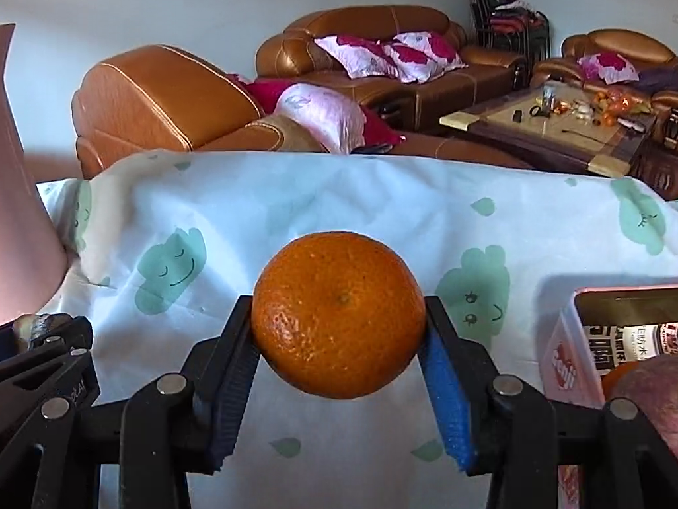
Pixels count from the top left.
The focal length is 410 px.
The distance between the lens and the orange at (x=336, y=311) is 3.6 inches.
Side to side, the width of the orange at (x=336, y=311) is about 1.7 inches.
